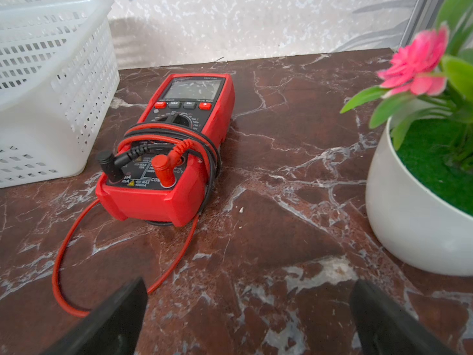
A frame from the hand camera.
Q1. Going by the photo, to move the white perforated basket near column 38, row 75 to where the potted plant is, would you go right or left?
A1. Right.

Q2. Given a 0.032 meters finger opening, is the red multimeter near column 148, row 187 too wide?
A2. Yes.

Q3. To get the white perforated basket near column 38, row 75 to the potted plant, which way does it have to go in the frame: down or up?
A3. Down.

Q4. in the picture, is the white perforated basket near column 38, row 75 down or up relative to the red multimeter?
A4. Up.

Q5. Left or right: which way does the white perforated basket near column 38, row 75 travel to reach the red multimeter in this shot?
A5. Right.

